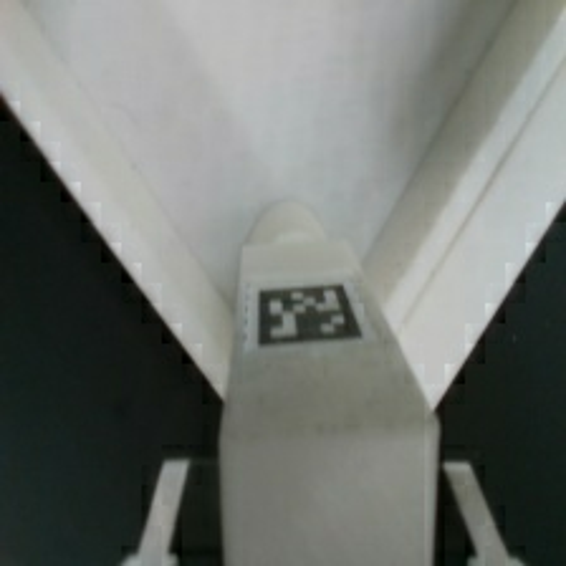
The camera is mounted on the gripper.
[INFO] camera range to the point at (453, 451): 6.8 in
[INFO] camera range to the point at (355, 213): 5.9 in
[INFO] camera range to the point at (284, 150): 5.6 in
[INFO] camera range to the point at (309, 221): 5.7 in
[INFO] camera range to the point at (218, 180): 5.6 in
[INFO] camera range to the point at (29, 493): 6.1 in
